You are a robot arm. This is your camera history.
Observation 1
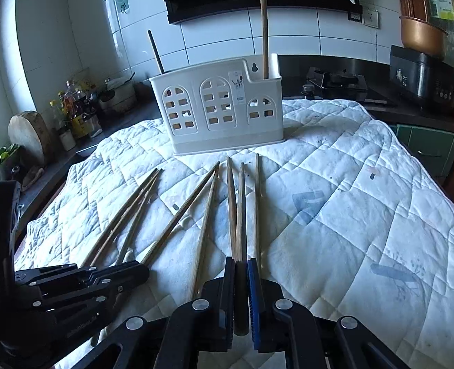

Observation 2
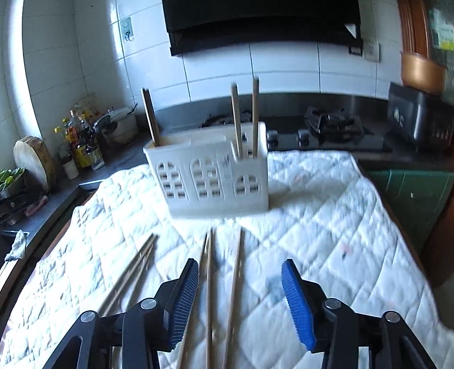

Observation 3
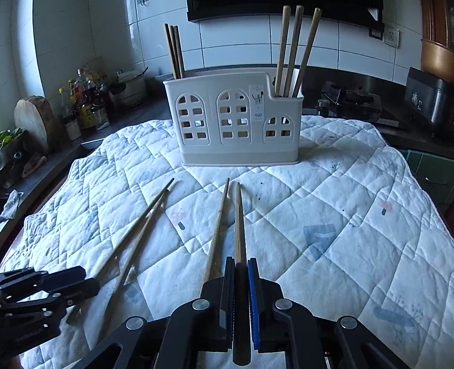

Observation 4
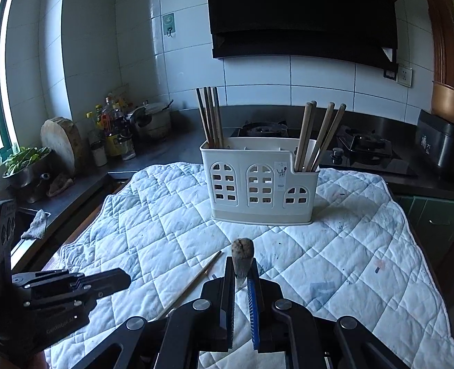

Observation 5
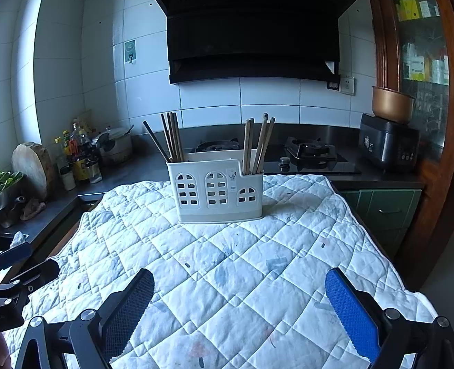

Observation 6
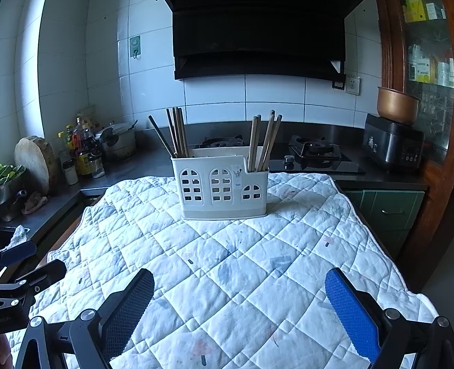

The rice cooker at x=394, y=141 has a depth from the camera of 682 millimeters.
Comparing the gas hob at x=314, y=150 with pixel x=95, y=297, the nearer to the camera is pixel x=95, y=297.
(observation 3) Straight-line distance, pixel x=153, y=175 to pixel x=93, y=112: 644 millimeters.
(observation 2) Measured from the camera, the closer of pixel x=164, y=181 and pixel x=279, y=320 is pixel x=279, y=320.
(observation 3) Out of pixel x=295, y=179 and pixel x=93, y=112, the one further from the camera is pixel x=93, y=112.
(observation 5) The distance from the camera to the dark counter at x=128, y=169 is 952 millimeters.
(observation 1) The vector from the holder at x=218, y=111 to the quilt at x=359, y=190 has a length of 223 millimeters.
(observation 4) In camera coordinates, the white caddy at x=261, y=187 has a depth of 345 millimeters.
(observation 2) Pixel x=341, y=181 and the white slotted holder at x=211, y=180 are 278 millimeters apart.
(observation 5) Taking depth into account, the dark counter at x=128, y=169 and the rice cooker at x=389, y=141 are 1189 millimeters apart.
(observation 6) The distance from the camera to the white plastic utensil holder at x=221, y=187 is 429 millimeters.
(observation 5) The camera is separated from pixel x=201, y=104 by 1115 millimeters.
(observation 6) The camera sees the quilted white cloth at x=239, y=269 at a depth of 325 millimeters.
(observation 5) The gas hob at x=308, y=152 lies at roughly 893 millimeters from the camera.
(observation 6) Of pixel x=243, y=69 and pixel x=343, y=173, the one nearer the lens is pixel x=343, y=173.
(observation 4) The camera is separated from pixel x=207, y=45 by 929 millimeters.
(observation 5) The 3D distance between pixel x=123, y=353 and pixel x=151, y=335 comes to 51 millimeters.
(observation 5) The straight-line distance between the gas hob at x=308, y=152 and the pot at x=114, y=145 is 944 millimeters.
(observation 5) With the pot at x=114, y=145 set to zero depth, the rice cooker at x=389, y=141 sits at -285 millimeters.
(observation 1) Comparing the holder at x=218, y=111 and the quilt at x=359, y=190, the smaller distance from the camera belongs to the quilt.
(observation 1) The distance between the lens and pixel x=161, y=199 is 271 millimeters.
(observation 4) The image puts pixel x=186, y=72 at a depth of 1025 millimeters.
